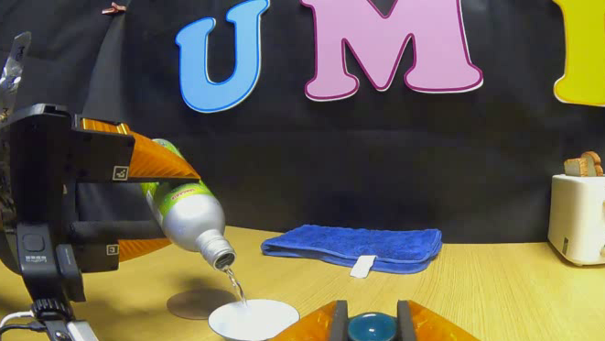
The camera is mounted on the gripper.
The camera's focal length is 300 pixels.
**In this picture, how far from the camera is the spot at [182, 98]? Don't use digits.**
ninety-one centimetres

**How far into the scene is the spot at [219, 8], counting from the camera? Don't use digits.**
eighty-one centimetres

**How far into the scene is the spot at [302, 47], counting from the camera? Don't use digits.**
sixty-seven centimetres

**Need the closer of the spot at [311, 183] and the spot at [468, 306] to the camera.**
the spot at [468, 306]

